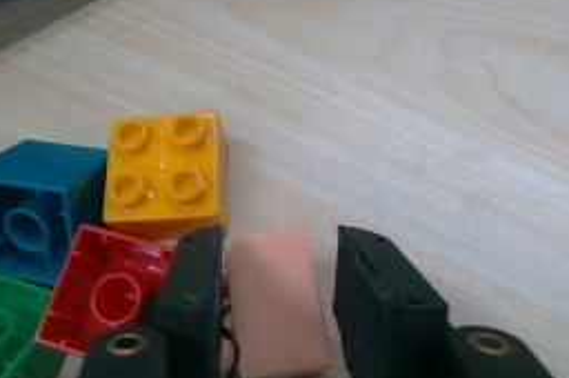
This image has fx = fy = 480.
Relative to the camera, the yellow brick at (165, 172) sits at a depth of 0.13 metres.
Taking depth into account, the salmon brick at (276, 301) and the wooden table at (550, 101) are 0.11 metres apart.
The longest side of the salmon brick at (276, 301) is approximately 0.03 metres.
